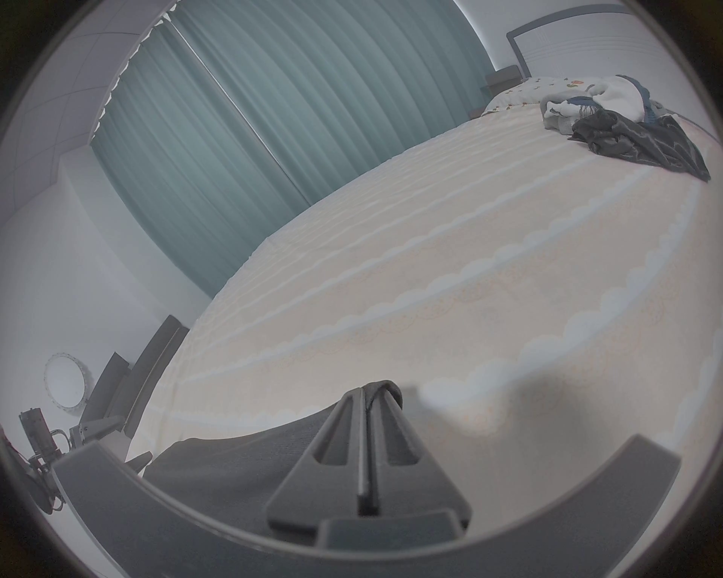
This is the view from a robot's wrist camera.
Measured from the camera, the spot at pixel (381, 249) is 22.9 cm away.
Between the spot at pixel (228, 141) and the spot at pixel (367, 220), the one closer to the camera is the spot at pixel (367, 220).
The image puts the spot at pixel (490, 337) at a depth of 9.4 cm.
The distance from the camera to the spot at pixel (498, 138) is 32.9 cm.
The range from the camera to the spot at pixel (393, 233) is 24.4 cm.
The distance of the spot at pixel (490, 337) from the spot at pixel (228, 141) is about 177.3 cm.
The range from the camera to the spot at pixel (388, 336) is 13.5 cm.
